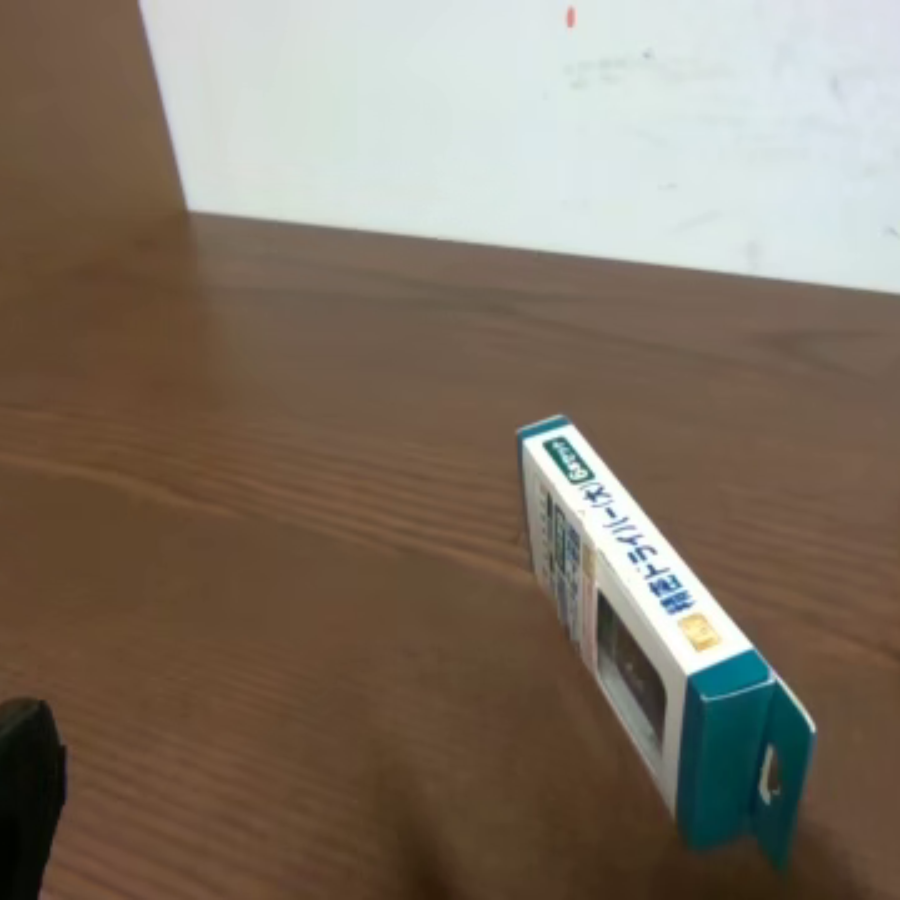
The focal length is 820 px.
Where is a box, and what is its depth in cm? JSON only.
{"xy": [708, 711], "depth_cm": 20.6}
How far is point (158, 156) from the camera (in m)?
0.687
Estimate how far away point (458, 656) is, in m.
0.313
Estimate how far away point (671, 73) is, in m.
0.541
